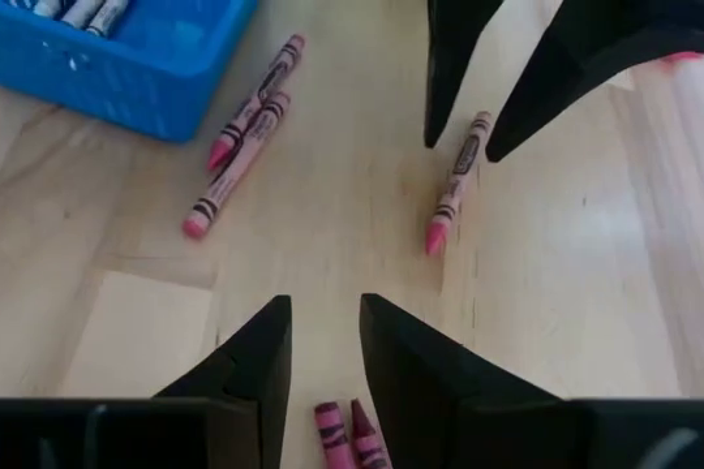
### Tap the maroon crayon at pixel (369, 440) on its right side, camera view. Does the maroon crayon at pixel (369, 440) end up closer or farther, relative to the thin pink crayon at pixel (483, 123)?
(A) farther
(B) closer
A

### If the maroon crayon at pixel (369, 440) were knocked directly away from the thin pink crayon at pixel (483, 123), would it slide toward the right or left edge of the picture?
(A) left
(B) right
A

